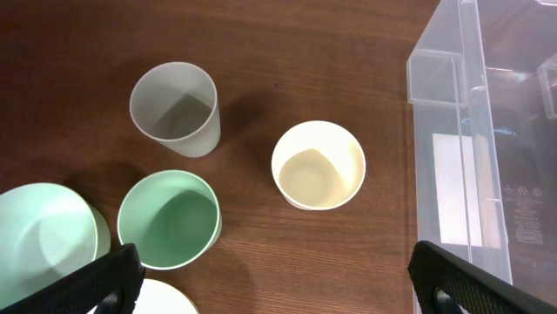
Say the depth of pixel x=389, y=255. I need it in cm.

about 29.3 cm

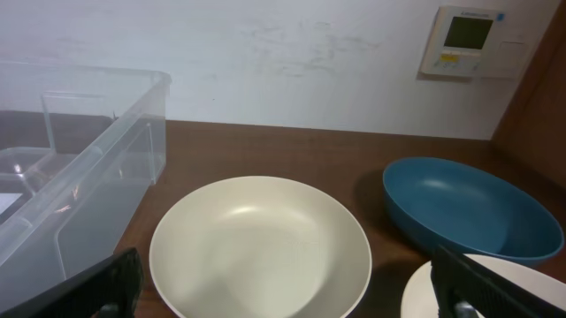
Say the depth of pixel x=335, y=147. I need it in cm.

about 56.4 cm

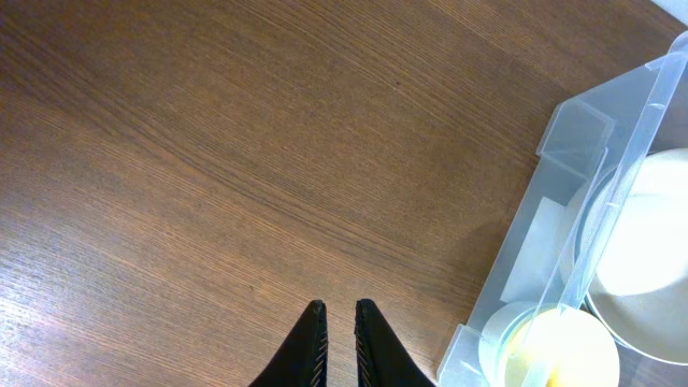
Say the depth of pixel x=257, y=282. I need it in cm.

about 34.5 cm

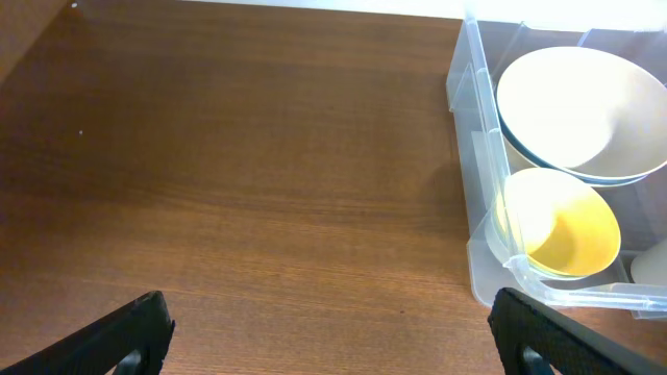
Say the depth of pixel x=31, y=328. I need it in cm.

about 35.0 cm

